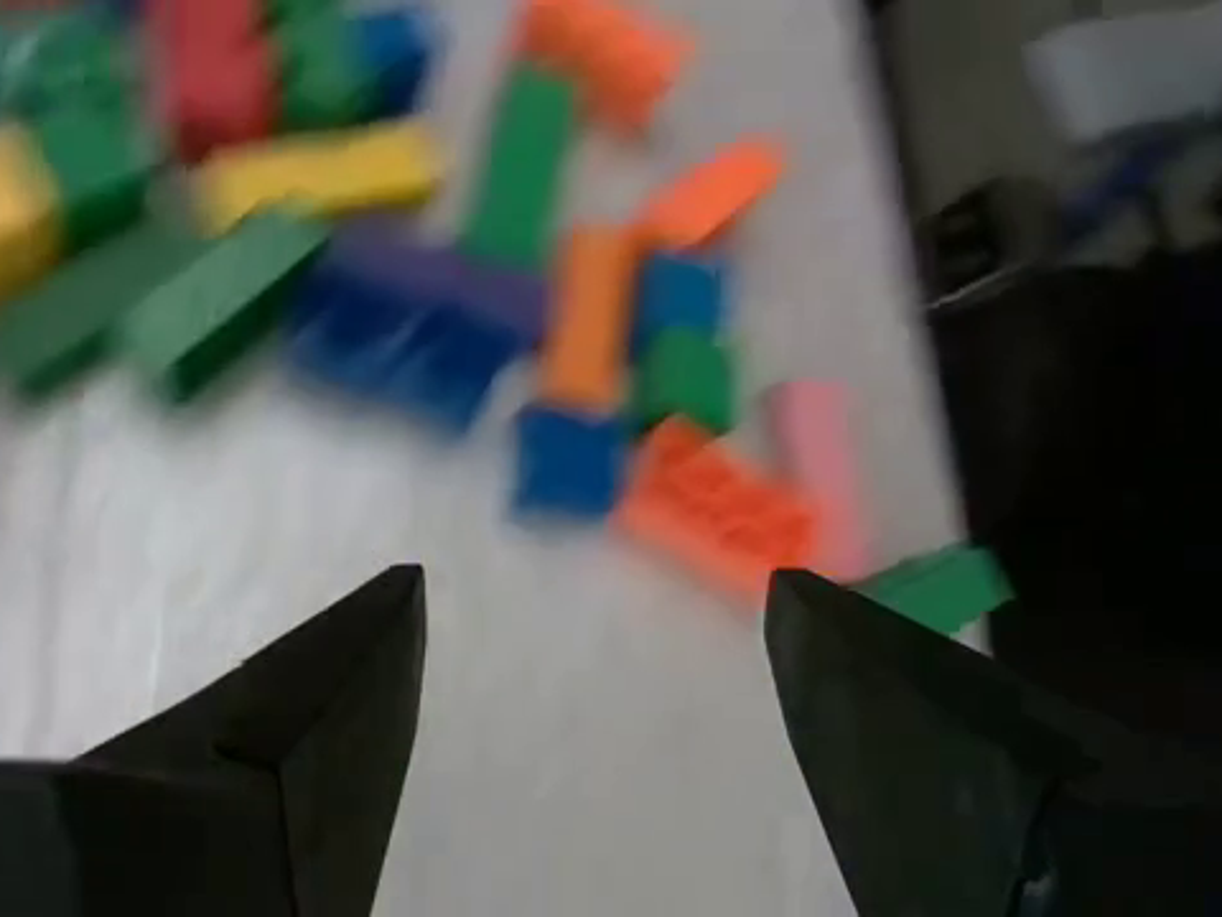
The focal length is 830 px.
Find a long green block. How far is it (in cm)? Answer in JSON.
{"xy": [36, 342], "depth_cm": 22.4}
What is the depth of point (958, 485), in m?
0.33
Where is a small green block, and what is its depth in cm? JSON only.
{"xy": [686, 370], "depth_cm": 26.9}
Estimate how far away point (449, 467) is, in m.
0.27
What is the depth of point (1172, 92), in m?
0.58
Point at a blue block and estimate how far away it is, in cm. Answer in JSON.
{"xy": [574, 447], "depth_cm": 26.0}
